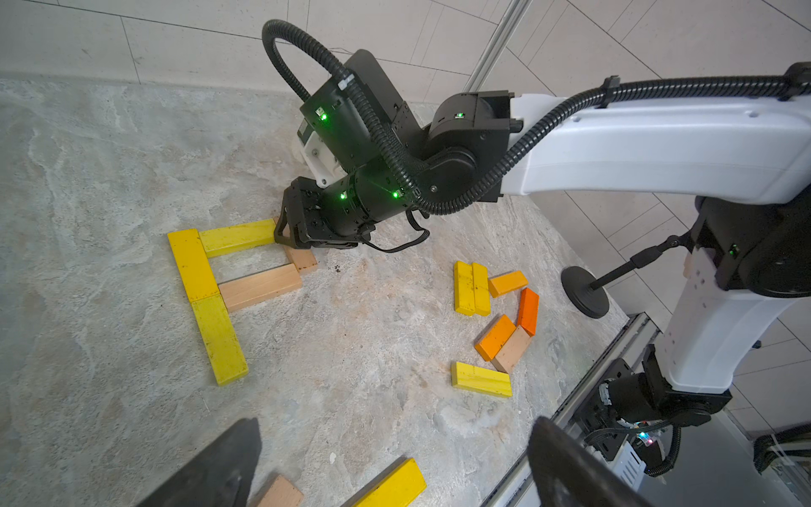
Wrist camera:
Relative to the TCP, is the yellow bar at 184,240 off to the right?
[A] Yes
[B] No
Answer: B
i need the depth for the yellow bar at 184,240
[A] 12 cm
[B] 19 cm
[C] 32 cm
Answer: C
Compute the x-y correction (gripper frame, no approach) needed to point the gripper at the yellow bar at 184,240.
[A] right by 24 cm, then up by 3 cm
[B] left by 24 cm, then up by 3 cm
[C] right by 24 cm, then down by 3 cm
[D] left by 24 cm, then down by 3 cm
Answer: D
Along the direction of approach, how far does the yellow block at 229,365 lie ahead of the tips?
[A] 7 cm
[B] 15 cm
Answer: B
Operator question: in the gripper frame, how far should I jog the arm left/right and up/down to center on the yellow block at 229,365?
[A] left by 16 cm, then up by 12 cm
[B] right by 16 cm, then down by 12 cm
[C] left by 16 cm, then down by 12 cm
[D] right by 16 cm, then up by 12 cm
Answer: C
